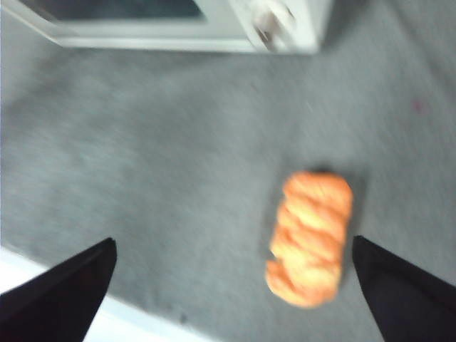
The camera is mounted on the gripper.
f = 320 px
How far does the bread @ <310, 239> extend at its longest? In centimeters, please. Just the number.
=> 11.1
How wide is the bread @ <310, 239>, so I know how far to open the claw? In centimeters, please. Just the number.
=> 5.9
